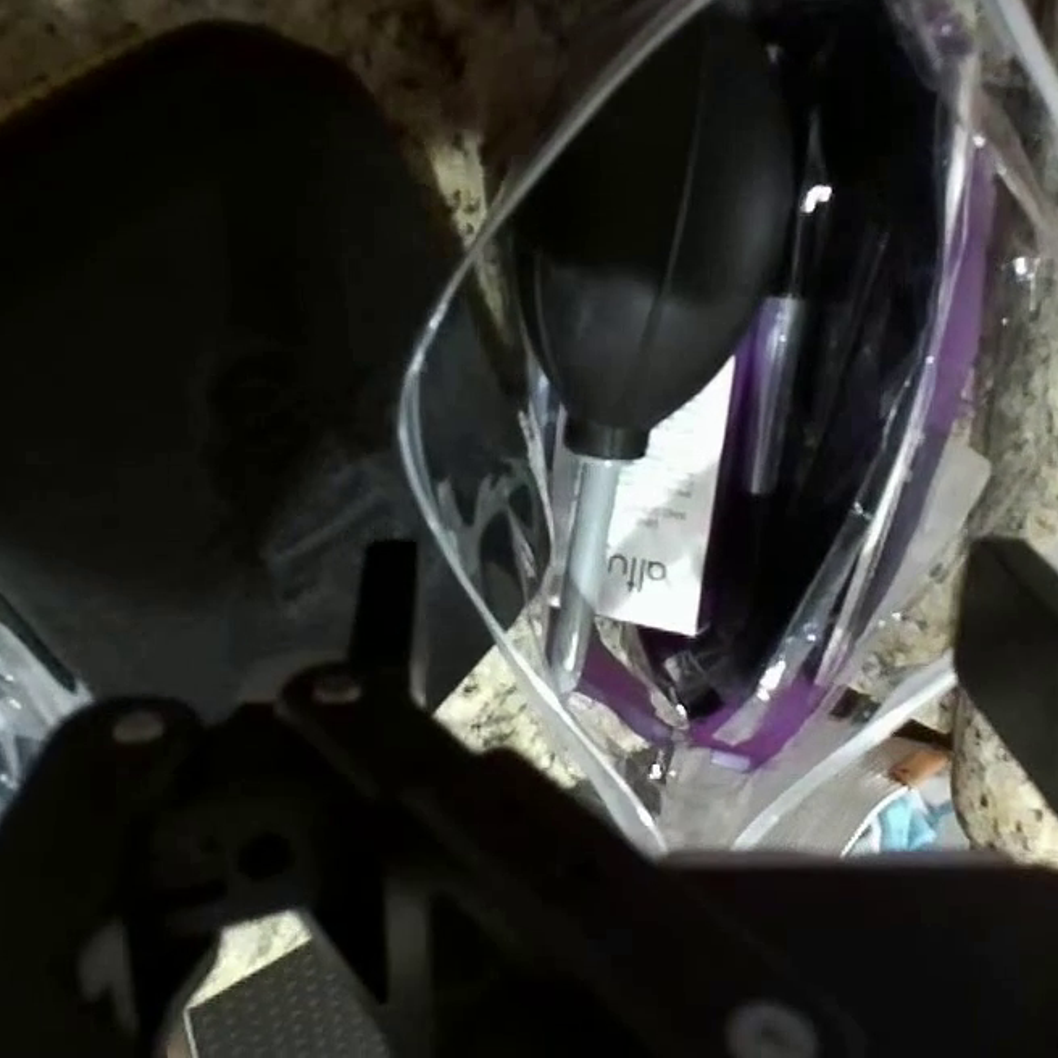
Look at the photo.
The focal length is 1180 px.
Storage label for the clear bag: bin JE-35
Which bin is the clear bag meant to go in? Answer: The clear bag should go in bin JE-35.
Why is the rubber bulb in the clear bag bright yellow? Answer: It isn't yellow; it's black.
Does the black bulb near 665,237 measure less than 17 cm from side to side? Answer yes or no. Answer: yes
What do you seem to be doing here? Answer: Possibly packing or unpacking a clear bag.
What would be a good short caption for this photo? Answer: Gripper over an open clear bag on a speckled counter
